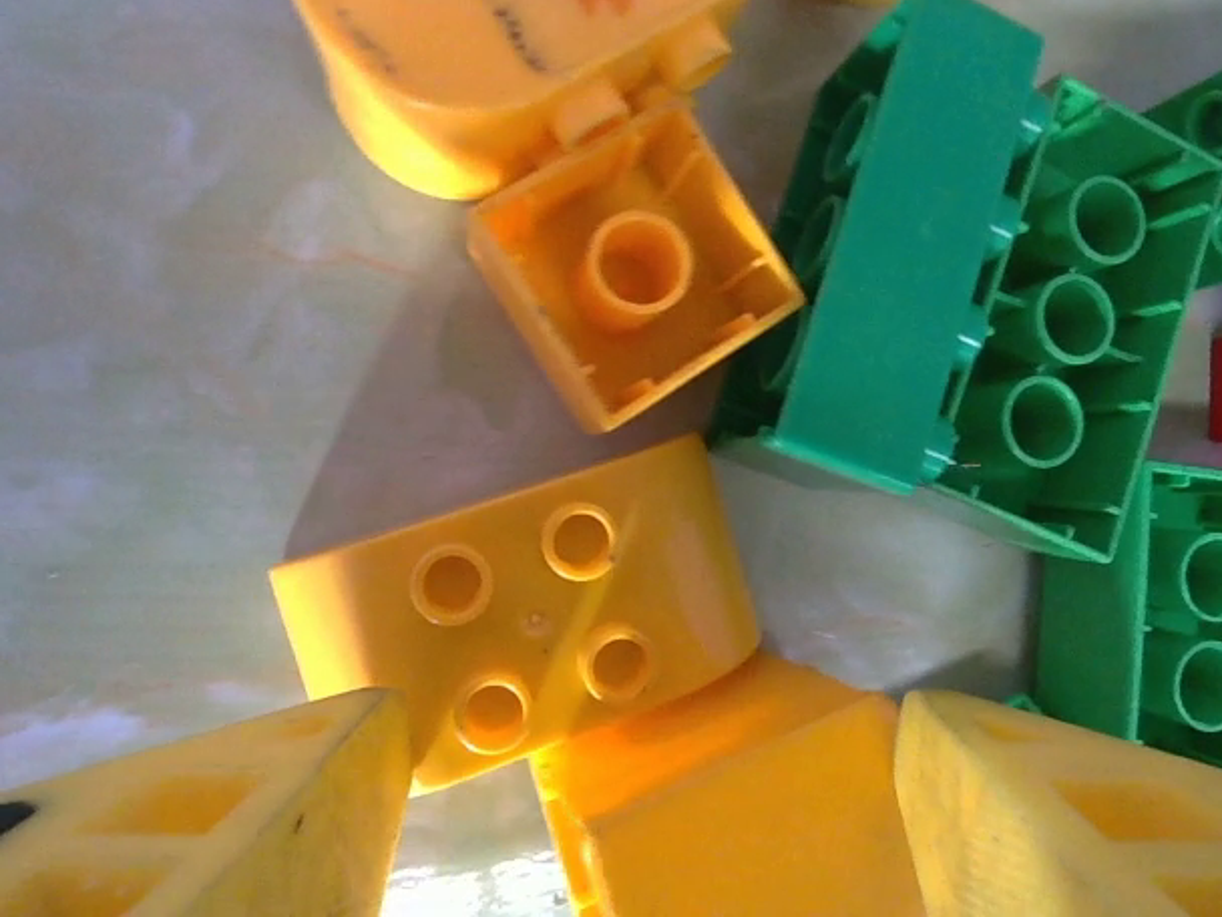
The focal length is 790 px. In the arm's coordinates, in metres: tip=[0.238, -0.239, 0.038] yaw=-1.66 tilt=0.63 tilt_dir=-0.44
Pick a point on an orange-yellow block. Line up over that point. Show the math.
Orange-yellow block: at (704, 817)
Where the gripper would land: (639, 668)
Error right in the image ≈ 0.003 m
Error up in the image ≈ -0.014 m
Image right, in the arm's axes = (cos(yaw), sin(yaw)) = (cos(-1.66), sin(-1.66)) = (-0.089, -0.996)
Image up, in the arm's axes = (-sin(yaw), cos(yaw)) = (0.996, -0.089)
Move = error right · image right + error up · image up = 0.003 · (-0.089, -0.996) + (-0.014) · (0.996, -0.089) = (-0.014, -0.002) m
New position = tip + move = (0.238, -0.239) + (-0.014, -0.002) = (0.224, -0.241) m
Length of the move = √((-0.014)² + (-0.002)²) = 0.014 m
Lined up before the move (within 0.02 m)? 0.014 < 0.02, so yes
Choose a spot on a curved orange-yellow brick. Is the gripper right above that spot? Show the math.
Curved orange-yellow brick: at (523, 606)
Where the gripper would land: (639, 668)
Error right in the image ≈ -0.016 m
Error up in the image ≈ 0.008 m
Image right, in the arm's axes = (cos(yaw), sin(yaw)) = (cos(-1.66), sin(-1.66)) = (-0.089, -0.996)
Image up, in the arm's axes = (-sin(yaw), cos(yaw)) = (0.996, -0.089)
Move = error right · image right + error up · image up = -0.016 · (-0.089, -0.996) + 0.008 · (0.996, -0.089) = (0.009, 0.015) m
New position = tip + move = (0.238, -0.239) + (0.009, 0.015) = (0.247, -0.224) m
Length of the move = √(0.009² + 0.015²) = 0.017 m
Lined up (within 0.02 m)? 0.017 < 0.02, so yes
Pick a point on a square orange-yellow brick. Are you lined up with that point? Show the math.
Square orange-yellow brick: at (634, 264)
Where the gripper would land: (639, 668)
Error right in the image ≈ -0.002 m
Error up in the image ≈ 0.052 m
Image right, in the arm's axes = (cos(yaw), sin(yaw)) = (cos(-1.66), sin(-1.66)) = (-0.089, -0.996)
Image up, in the arm's axes = (-sin(yaw), cos(yaw)) = (0.996, -0.089)
Move = error right · image right + error up · image up = -0.002 · (-0.089, -0.996) + 0.052 · (0.996, -0.089) = (0.052, -0.003) m
New position = tip + move = (0.238, -0.239) + (0.052, -0.003) = (0.290, -0.242) m
Length of the move = √(0.052² + (-0.003)²) = 0.052 m
Lined up (within 0.02 m)? 0.052 ≥ 0.02, so no
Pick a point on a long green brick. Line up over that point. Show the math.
Long green brick: at (905, 234)
Where the gripper would land: (639, 668)
Error right in the image ≈ 0.029 m
Error up in the image ≈ 0.054 m
Image right, in the arm's axes = (cos(yaw), sin(yaw)) = (cos(-1.66), sin(-1.66)) = (-0.089, -0.996)
Image up, in the arm's axes = (-sin(yaw), cos(yaw)) = (0.996, -0.089)
Move = error right · image right + error up · image up = 0.029 · (-0.089, -0.996) + 0.054 · (0.996, -0.089) = (0.051, -0.034) m
New position = tip + move = (0.238, -0.239) + (0.051, -0.034) = (0.289, -0.273) m
Length of the move = √(0.051² + (-0.034)²) = 0.061 m
Lined up before the move (within 0.02 m)? 0.061 ≥ 0.02, so no
